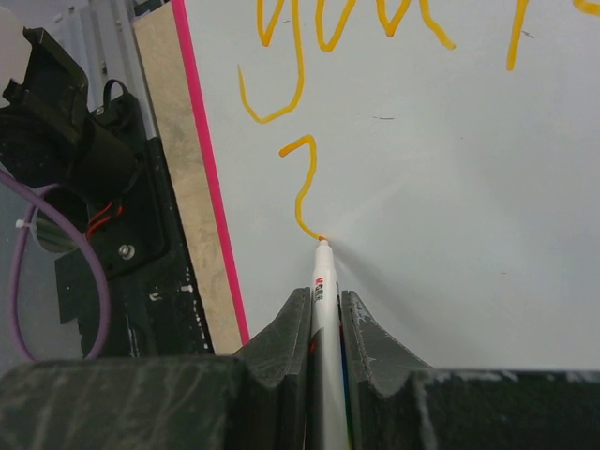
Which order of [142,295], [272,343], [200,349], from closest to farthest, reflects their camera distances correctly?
[272,343] → [200,349] → [142,295]

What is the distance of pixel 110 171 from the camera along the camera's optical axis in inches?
14.61

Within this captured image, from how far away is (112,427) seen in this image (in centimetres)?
3.2

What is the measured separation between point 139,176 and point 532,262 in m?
0.349

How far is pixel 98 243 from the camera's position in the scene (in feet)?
1.262

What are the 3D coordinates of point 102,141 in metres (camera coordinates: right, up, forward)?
(-0.167, 0.071, 0.360)

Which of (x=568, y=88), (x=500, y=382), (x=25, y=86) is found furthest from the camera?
(x=25, y=86)

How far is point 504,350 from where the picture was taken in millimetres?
168

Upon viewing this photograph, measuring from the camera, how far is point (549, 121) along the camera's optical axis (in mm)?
132

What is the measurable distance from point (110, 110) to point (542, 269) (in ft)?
1.421

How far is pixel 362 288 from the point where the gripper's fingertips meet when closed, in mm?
43

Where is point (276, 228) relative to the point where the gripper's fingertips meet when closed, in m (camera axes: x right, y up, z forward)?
(-0.022, 0.027, 0.045)

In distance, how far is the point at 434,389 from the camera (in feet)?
0.112

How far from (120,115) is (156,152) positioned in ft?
0.207

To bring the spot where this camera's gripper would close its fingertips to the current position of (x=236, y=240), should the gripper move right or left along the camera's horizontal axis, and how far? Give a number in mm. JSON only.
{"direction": "left", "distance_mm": 42}

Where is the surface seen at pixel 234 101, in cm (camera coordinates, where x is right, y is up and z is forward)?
(-2.7, 5.1, 17.3)

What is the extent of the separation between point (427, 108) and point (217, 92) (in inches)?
3.40

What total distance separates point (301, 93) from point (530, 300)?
12.5cm

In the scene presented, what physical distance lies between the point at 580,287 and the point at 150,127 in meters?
0.405

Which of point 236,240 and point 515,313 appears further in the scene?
point 236,240

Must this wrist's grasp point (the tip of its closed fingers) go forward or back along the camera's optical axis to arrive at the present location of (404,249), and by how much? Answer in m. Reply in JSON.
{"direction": "forward", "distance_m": 0.024}

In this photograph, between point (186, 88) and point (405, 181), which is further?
point (186, 88)

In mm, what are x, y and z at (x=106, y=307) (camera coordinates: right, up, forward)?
(-157, -68, 343)

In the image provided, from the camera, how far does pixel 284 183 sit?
18.1cm

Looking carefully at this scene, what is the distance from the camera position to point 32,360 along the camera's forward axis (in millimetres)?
367

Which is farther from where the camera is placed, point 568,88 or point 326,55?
point 326,55

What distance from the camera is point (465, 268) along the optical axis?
0.537ft
